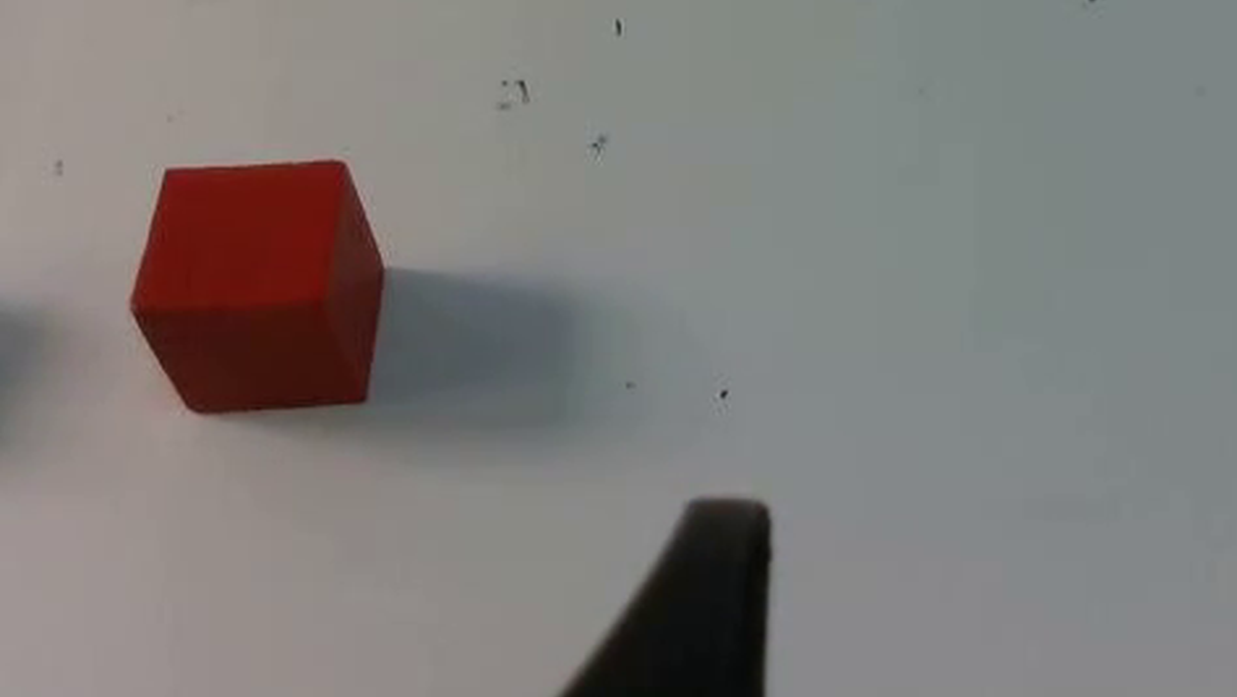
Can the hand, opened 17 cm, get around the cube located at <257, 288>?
Yes.
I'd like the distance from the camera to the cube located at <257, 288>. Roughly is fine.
Approximately 0.42 m.
